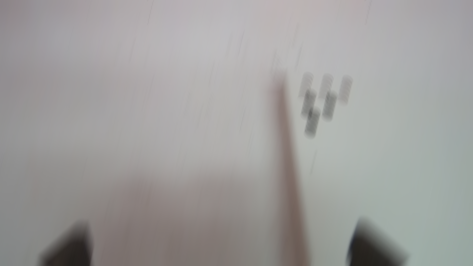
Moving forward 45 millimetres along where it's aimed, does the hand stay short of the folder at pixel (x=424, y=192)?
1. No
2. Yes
2
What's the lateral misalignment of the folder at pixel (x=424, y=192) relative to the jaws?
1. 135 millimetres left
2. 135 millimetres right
2
